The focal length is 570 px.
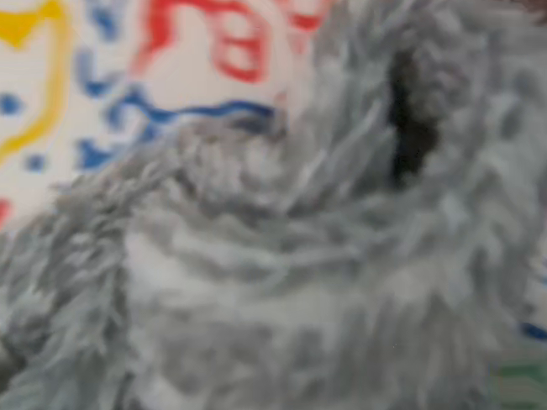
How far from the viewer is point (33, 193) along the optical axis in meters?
0.089

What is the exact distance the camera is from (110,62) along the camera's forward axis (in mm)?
78

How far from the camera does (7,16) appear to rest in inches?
2.94

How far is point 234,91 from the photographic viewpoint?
8.0 centimetres

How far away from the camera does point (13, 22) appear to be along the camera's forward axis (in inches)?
2.96

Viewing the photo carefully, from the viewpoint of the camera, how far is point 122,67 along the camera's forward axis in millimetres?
78
